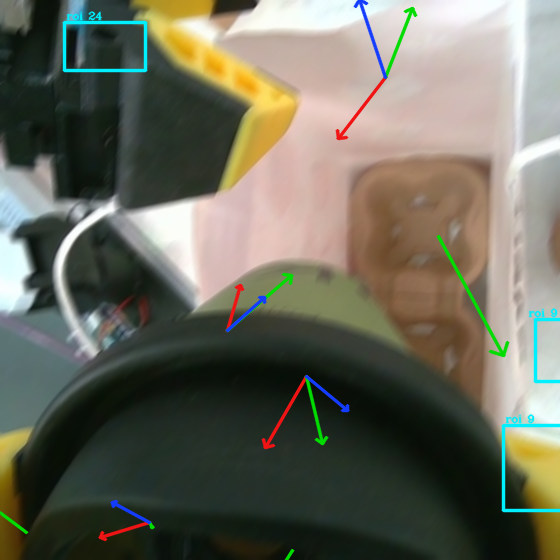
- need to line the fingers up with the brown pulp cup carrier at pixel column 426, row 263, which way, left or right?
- Right, as far as I can tell.
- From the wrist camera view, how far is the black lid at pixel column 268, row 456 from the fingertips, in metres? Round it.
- Something like 0.04 m.
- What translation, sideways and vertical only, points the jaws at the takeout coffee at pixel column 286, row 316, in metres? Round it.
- Just 0.00 m right and 0.04 m up.
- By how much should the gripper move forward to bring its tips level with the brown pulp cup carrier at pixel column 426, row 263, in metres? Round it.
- I'd say 0.27 m.
